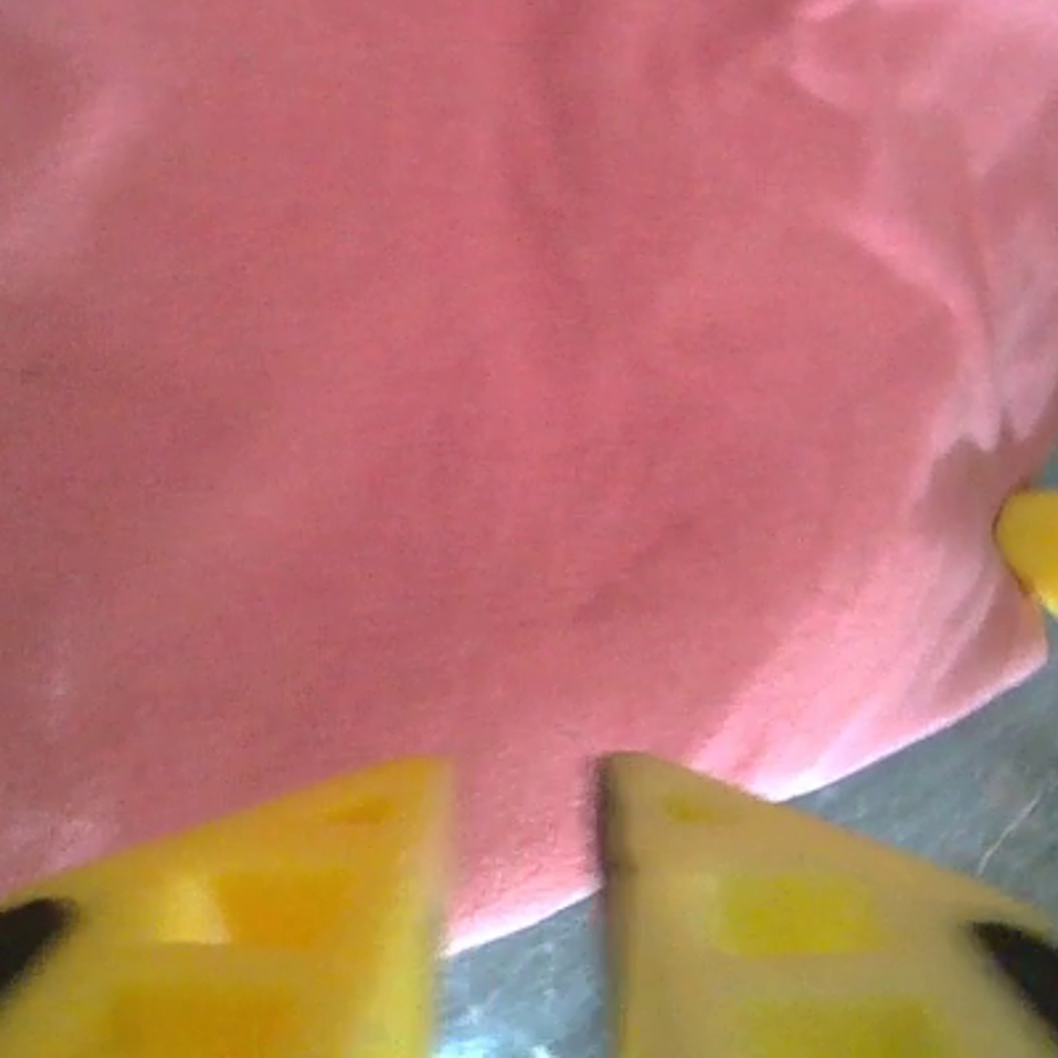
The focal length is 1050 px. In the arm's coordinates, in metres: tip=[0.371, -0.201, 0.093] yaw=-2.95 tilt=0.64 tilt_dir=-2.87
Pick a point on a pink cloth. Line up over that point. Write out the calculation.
Pink cloth: at (319, 282)
Going straight down, the gripper lands at: (266, 570)
Error right in the picture ≈ 0.014 m
Error up in the picture ≈ 0.034 m
Picture right, in the arm's axes = (cos(yaw), sin(yaw)) = (cos(-2.95), sin(-2.95)) = (-0.982, -0.190)
Picture up, in the arm's axes = (-sin(yaw), cos(yaw)) = (0.190, -0.982)
Move = error right × picture right + error up × picture up = 0.014 × (-0.982, -0.190) + 0.034 × (0.190, -0.982) = (-0.007, -0.036) m
Target = tip + move = (0.371, -0.201) + (-0.007, -0.036) = (0.364, -0.237) m
Distance to move = √((-0.007)² + (-0.036)²) = 0.037 m
Lined up already (within 0.02 m)? 0.037 ≥ 0.02, so no
